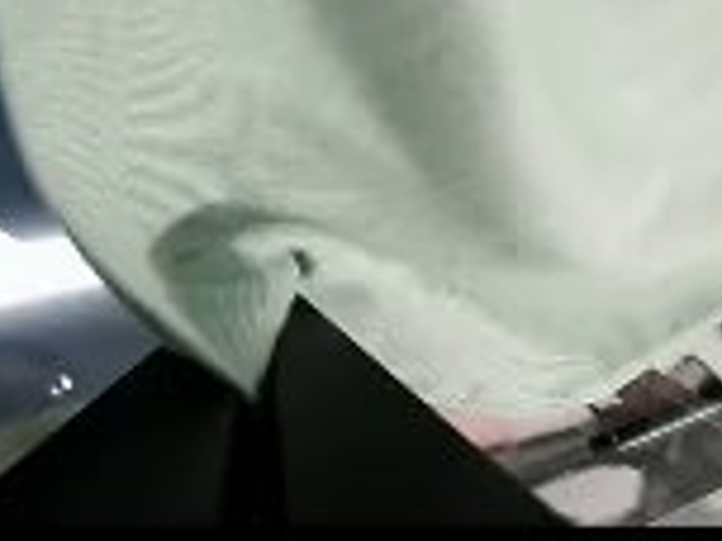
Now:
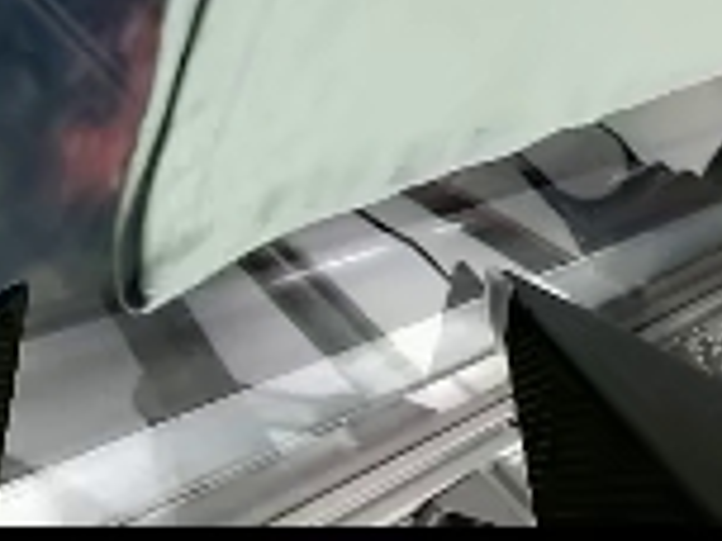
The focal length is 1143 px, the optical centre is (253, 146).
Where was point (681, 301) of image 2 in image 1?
out of view
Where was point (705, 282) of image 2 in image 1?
out of view
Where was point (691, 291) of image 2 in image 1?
out of view
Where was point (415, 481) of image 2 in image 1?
out of view
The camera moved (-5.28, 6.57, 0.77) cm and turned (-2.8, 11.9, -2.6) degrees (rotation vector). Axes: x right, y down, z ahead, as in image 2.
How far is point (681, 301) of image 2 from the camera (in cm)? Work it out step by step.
Match in image 1: out of view, so can't triangulate
Depth ≈ 60.2 cm
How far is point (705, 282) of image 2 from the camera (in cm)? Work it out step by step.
Match in image 1: out of view, so can't triangulate
Depth ≈ 61.6 cm
